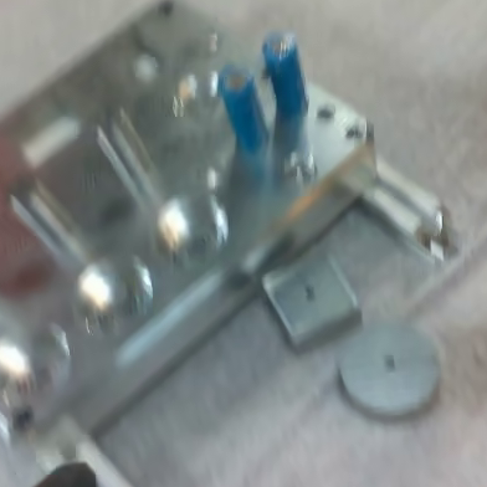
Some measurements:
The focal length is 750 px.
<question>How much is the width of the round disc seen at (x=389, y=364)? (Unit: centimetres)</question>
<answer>About 4.8 centimetres</answer>
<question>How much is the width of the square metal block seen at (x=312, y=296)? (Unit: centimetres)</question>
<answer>About 4.0 centimetres</answer>
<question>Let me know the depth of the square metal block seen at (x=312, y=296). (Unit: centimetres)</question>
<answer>About 39.7 centimetres</answer>
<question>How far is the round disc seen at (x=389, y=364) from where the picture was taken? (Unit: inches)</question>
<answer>About 14.7 inches</answer>
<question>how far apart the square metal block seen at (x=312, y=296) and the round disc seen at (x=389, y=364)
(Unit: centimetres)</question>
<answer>About 5.5 centimetres</answer>
